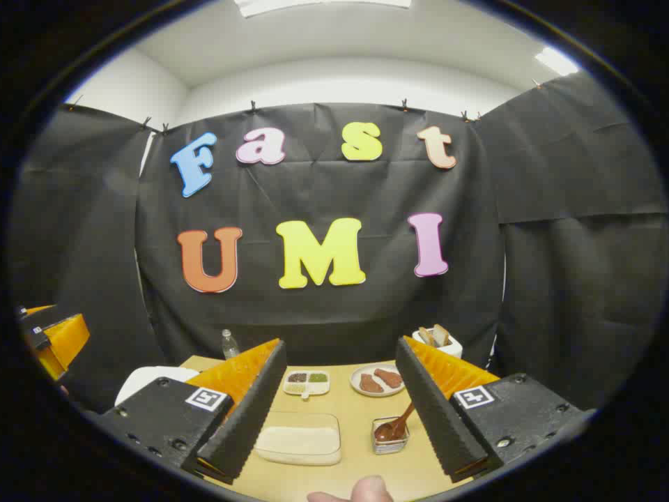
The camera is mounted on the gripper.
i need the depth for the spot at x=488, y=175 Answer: Maybe 100.8 centimeters.
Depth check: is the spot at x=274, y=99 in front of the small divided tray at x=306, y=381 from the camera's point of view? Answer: No
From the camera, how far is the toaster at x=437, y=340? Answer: About 66.9 centimeters.
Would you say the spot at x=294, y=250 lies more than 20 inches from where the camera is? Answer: Yes
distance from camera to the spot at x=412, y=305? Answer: It's about 94.0 centimeters away.
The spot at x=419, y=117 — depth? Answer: It's roughly 105.1 centimeters from the lens.
